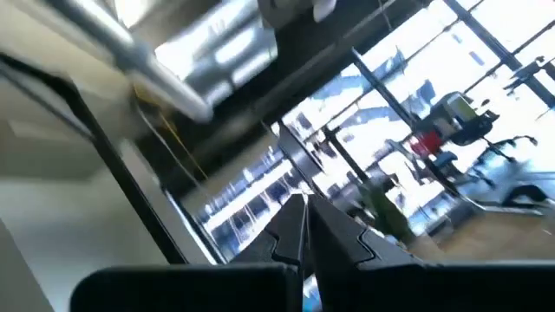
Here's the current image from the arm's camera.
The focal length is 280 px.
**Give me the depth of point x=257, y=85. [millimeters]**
Its depth is about 3319 millimeters.

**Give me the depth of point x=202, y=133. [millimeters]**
Its depth is about 3316 millimeters.

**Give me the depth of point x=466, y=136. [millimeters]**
Its depth is about 3028 millimeters.

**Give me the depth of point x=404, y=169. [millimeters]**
Its depth is about 3147 millimeters.

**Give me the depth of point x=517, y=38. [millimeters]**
Its depth is about 3069 millimeters.

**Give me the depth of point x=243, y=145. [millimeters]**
Its depth is about 3472 millimeters.

